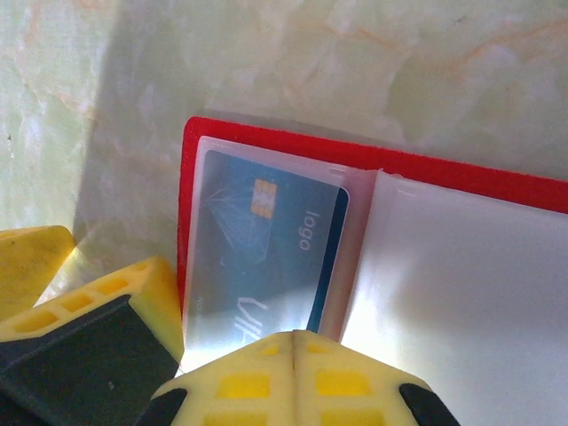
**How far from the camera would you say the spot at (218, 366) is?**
~0.07 m

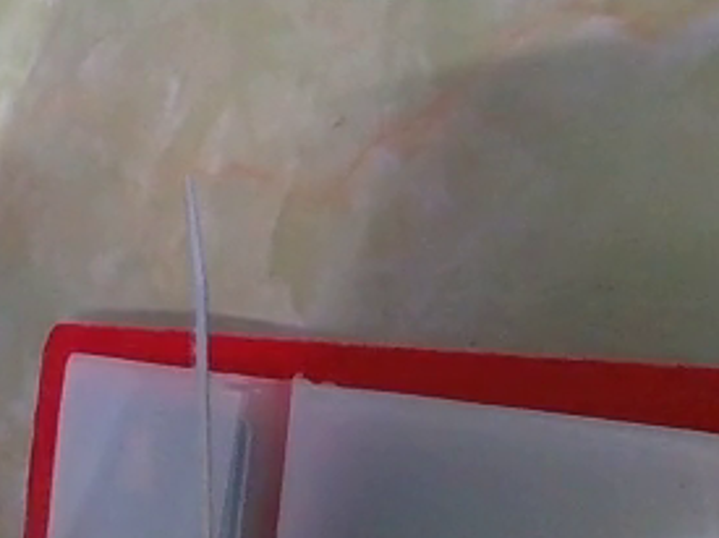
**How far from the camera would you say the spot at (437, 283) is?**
~0.14 m

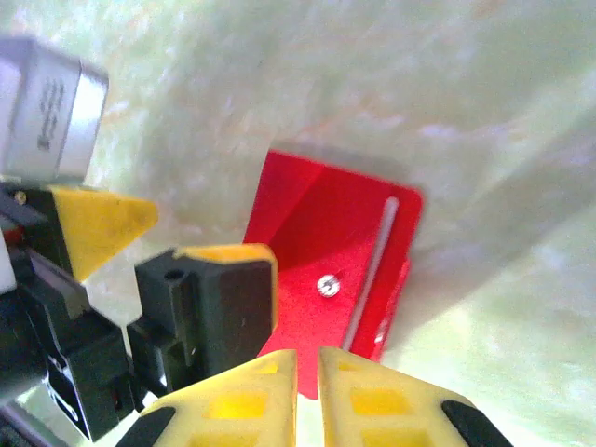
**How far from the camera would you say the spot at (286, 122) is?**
~0.20 m

